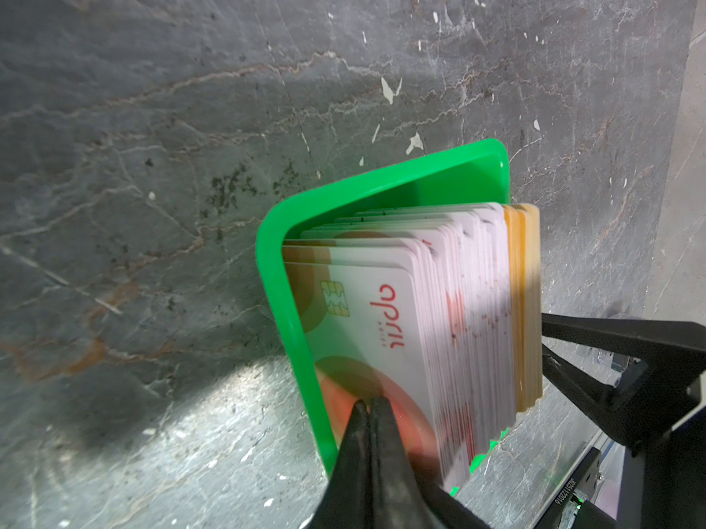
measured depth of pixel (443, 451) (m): 0.094
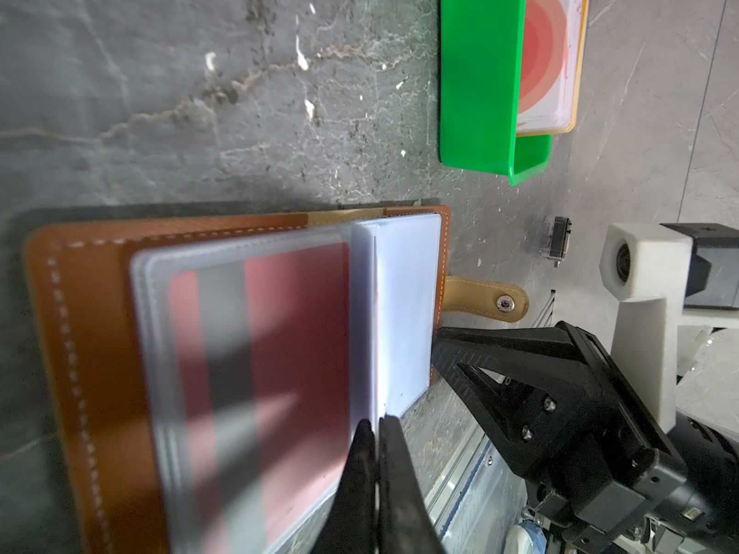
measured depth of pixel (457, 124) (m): 0.149
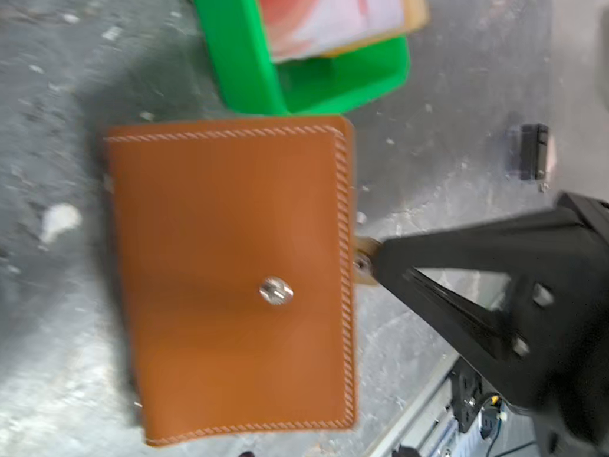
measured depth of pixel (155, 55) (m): 0.151
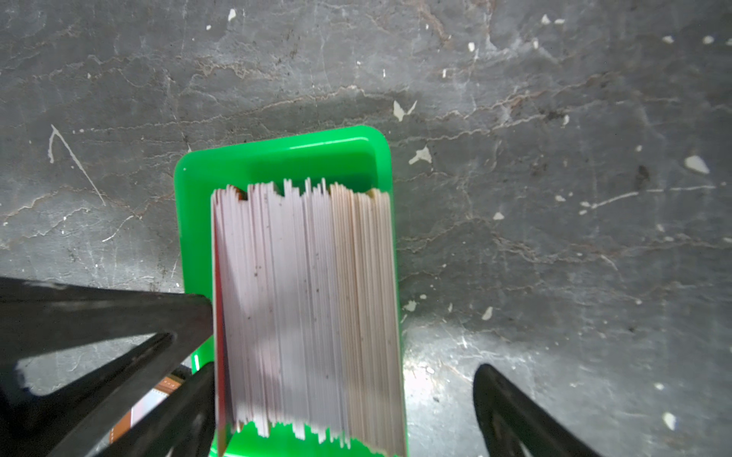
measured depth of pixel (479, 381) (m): 0.092
